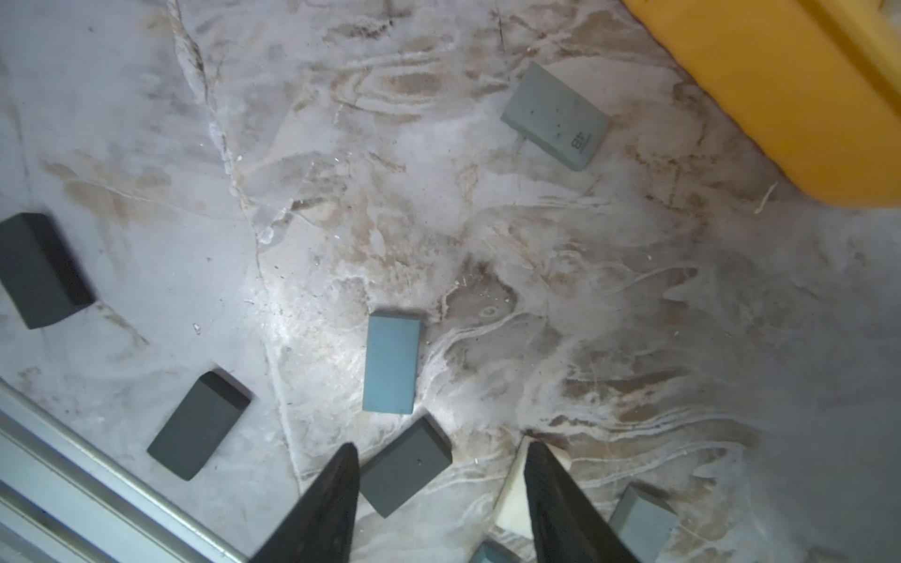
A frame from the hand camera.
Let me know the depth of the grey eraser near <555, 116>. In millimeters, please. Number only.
143
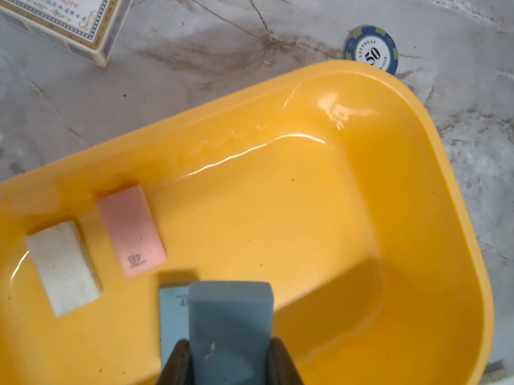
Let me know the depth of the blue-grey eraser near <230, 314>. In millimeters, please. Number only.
80
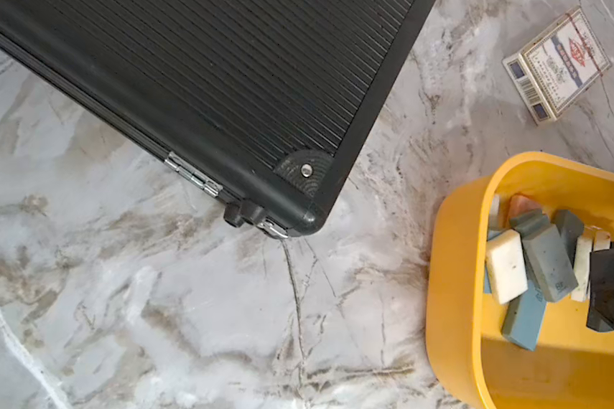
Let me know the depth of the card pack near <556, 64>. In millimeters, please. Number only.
388
